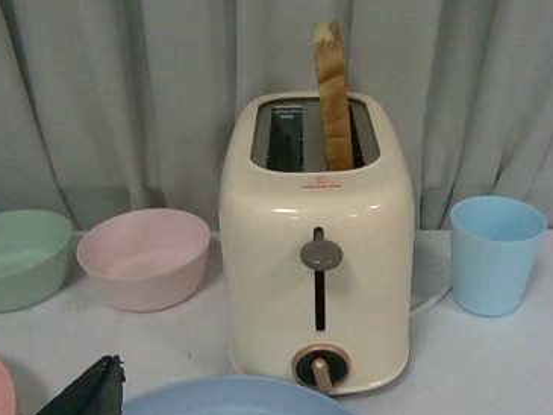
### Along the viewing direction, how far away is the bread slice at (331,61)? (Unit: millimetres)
The camera is 401 mm from the bread slice at (331,61).

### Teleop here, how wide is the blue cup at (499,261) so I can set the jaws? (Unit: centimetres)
It's about 6.4 cm across.

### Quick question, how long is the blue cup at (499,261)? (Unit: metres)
0.101 m or so.

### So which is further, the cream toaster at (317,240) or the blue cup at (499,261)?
The blue cup.

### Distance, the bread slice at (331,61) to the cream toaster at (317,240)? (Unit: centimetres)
Straight line: 12.8 cm.

